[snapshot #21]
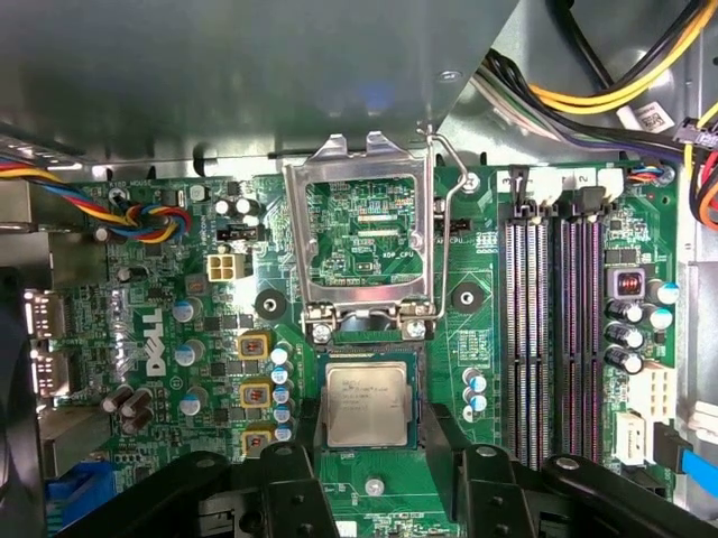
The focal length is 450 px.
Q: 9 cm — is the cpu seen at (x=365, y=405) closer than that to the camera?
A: No
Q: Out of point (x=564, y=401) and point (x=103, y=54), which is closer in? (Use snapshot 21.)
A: point (x=103, y=54)
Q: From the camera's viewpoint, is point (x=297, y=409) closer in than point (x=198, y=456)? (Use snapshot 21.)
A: No
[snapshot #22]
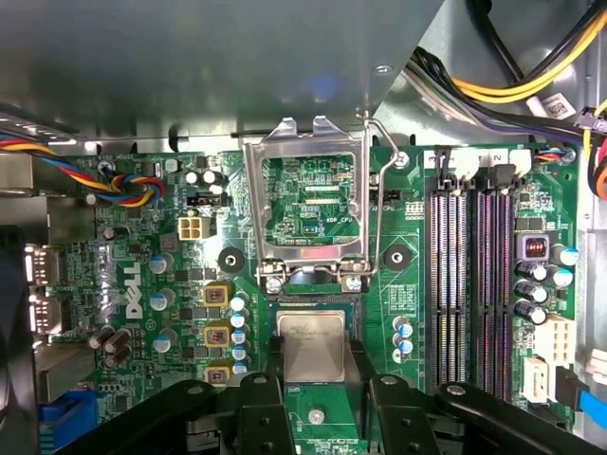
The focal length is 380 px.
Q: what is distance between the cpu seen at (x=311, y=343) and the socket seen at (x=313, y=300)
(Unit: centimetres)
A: 1.9
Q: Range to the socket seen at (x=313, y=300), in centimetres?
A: 16.9
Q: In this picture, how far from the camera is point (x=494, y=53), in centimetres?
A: 17.2
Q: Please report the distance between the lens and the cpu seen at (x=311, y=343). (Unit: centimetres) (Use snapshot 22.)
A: 16.7
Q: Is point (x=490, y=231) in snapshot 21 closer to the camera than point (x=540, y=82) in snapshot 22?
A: No
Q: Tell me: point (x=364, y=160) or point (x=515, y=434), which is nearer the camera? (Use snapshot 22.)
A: point (x=515, y=434)
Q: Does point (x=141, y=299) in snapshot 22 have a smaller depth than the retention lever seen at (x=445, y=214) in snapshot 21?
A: No
